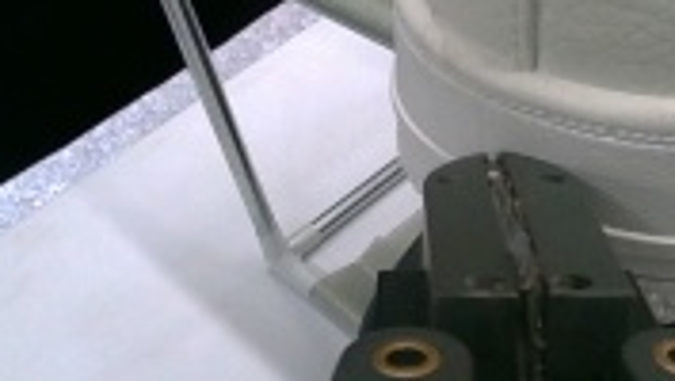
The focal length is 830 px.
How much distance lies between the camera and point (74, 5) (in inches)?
47.81

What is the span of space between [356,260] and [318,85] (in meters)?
0.148

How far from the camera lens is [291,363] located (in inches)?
14.24

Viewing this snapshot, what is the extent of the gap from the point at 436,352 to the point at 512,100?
0.139 ft

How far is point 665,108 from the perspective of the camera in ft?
0.289

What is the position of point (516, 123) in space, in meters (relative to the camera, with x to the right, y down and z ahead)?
(0.023, -0.009, 0.104)

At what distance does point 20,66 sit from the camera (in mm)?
1212

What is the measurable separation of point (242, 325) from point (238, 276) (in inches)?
1.19

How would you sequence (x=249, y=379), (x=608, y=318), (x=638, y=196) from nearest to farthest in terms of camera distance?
(x=608, y=318)
(x=638, y=196)
(x=249, y=379)

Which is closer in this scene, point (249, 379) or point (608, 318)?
point (608, 318)

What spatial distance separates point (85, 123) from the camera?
4.318 feet

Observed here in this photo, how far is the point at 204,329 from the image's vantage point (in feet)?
1.272

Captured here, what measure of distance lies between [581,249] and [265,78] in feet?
1.463

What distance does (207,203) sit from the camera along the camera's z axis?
1.470 ft

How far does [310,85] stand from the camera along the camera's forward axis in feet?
1.642

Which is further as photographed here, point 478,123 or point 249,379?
point 249,379

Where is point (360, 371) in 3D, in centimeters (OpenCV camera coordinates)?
(0.2, 1.5, 6.7)

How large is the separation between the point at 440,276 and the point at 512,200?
0.020 metres

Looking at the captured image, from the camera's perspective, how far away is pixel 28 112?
1253 mm

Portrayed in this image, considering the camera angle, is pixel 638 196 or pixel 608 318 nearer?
pixel 608 318

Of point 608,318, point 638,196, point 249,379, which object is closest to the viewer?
point 608,318

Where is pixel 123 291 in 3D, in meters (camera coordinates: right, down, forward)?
(-0.102, 0.049, 0.417)
